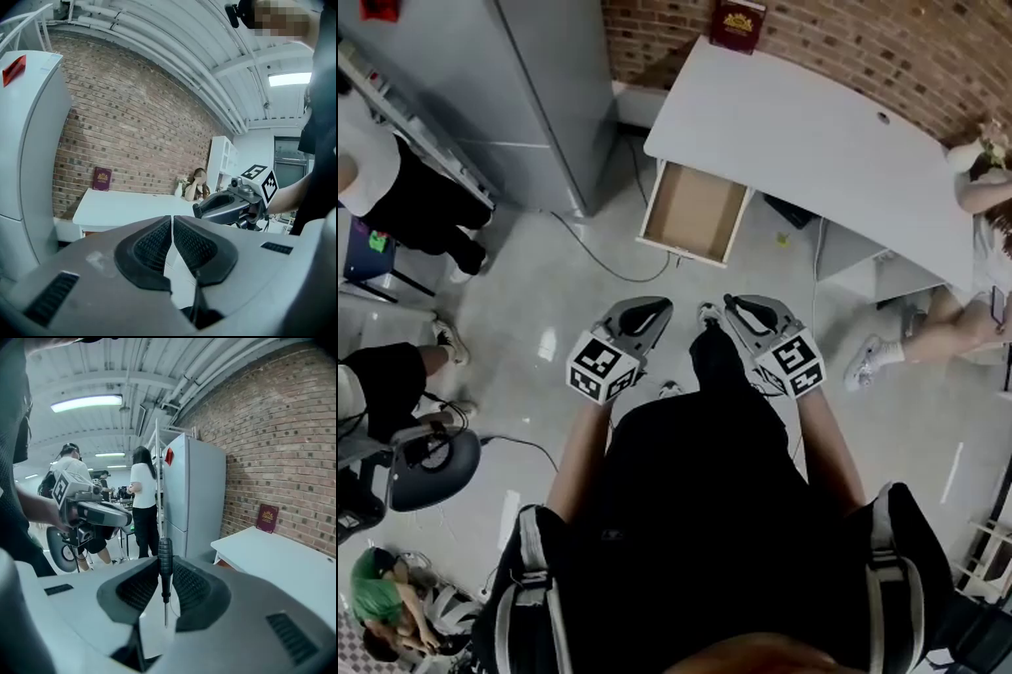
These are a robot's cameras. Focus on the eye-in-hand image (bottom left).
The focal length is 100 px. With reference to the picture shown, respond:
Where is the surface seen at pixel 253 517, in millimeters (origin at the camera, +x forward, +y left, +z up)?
(770, -813, -114)

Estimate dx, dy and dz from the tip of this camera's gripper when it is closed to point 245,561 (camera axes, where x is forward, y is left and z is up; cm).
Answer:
(28.8, -40.8, -23.0)

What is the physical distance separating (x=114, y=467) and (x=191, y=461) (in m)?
3.650

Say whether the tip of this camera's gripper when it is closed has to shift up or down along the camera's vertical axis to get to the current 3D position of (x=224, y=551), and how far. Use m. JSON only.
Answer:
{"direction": "down", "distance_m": 0.207}

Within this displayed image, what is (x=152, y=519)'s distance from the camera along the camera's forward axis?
124.7 cm

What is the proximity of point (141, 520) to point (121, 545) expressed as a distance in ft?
2.934

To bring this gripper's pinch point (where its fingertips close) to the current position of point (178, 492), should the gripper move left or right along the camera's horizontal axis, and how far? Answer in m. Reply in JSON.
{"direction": "right", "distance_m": 0.105}

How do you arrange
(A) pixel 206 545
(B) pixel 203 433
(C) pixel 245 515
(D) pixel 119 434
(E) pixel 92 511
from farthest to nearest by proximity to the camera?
1. (D) pixel 119 434
2. (B) pixel 203 433
3. (A) pixel 206 545
4. (C) pixel 245 515
5. (E) pixel 92 511

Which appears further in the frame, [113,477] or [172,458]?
[113,477]

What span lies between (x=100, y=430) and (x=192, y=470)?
2.993 m

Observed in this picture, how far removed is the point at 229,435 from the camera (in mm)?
863

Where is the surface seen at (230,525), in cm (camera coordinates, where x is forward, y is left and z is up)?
(102.4, -72.2, -23.0)

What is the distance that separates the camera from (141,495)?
105.6cm

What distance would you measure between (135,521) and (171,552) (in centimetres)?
110.1

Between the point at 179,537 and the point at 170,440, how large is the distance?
1387mm

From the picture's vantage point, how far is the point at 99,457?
3256mm

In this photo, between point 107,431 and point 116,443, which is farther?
point 116,443

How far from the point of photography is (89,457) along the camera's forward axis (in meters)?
3.163

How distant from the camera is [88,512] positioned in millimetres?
155

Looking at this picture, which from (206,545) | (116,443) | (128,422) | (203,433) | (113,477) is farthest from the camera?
(113,477)

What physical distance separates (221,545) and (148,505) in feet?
2.731

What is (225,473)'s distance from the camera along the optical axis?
0.952 m

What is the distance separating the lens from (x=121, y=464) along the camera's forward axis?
352.4 centimetres

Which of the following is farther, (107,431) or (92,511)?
(107,431)

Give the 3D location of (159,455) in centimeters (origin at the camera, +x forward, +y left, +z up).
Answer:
(114.4, 10.0, 62.9)

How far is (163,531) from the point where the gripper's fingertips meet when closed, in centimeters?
130.5

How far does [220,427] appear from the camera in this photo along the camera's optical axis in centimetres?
94.0
